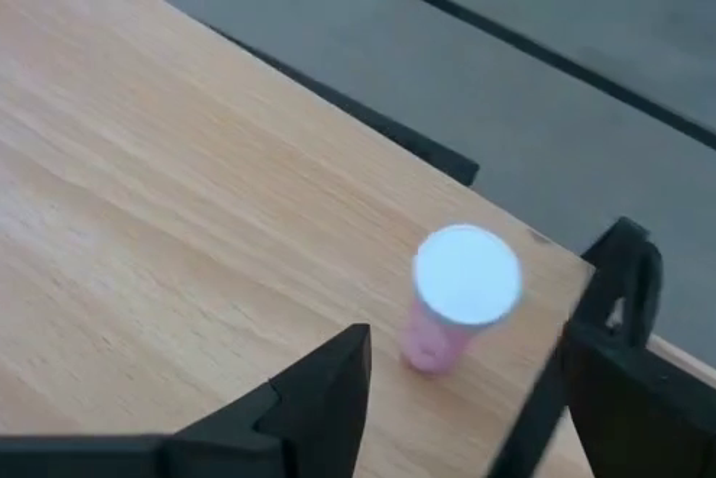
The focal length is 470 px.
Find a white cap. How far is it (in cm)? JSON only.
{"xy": [465, 265], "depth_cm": 11.1}
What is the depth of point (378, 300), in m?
0.165
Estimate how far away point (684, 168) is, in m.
1.504
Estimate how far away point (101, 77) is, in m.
0.191
